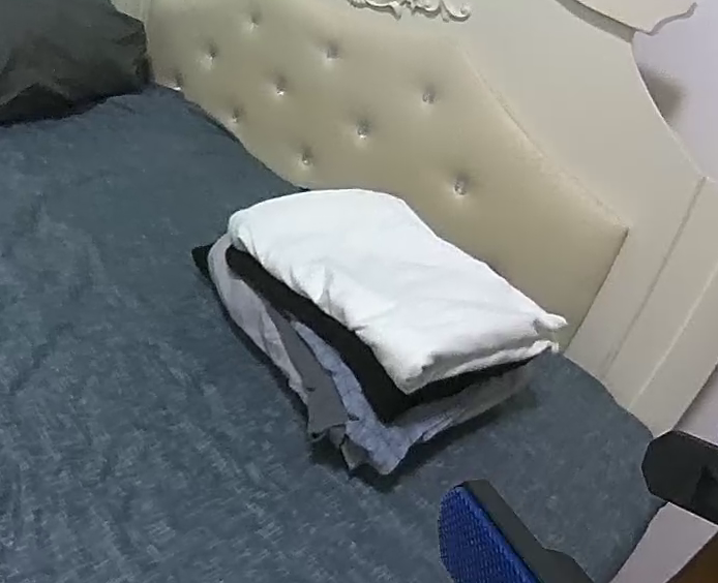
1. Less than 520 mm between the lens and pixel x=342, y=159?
Nope
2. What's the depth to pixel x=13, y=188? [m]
~0.85 m
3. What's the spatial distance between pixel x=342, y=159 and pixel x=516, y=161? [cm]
~31 cm
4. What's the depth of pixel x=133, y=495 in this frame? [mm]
~529 mm
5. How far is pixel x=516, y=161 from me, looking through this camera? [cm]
~87 cm
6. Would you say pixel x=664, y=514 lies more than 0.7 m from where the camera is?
Yep
